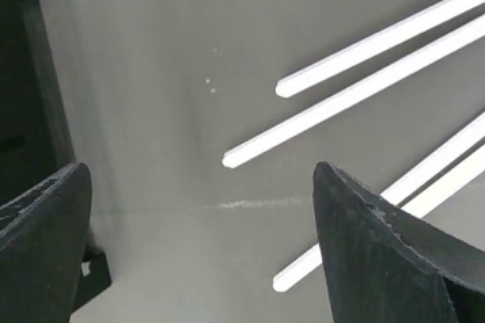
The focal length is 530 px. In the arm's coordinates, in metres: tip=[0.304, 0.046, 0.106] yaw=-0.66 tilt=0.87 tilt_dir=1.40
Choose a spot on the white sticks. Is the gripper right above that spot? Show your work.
White sticks: pixel (455, 8)
Where the gripper would land: (308, 125)
Error right in the picture ≈ 0.056 m
Error up in the picture ≈ 0.049 m
Picture right, in the arm's axes = (cos(yaw), sin(yaw)) = (cos(-0.66), sin(-0.66)) = (0.790, -0.613)
Picture up, in the arm's axes = (-sin(yaw), cos(yaw)) = (0.613, 0.790)
Move = error right × picture right + error up × picture up = 0.056 × (0.790, -0.613) + 0.049 × (0.613, 0.790) = (0.074, 0.004) m
Goal = tip + move = (0.304, 0.046) + (0.074, 0.004) = (0.378, 0.050) m
Distance to move = √(0.074² + 0.004²) = 0.074 m
Lined up (within 0.02 m)? 0.074 ≥ 0.02, so no
